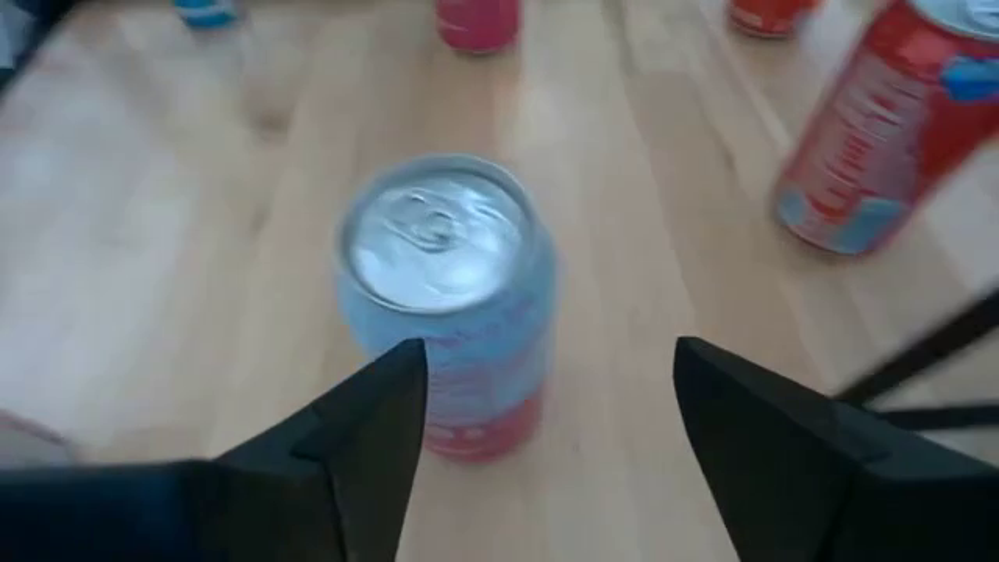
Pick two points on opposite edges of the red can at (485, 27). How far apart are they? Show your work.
True size: about 6.0 cm
Endpoints: (437, 27), (519, 27)
Size in the image = 519 - 437 = 82 px
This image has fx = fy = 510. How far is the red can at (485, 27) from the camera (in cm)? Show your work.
Depth = focal length * true size / size in the image = 510 * 6.0 / 82 = 37.3 cm
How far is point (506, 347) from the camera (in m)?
0.135
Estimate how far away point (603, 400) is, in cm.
23.0
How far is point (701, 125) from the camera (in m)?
0.331
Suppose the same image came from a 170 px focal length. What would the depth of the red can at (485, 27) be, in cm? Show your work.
Depth = focal length * true size / size in the image = 170 * 6.0 / 82 = 12.4 cm
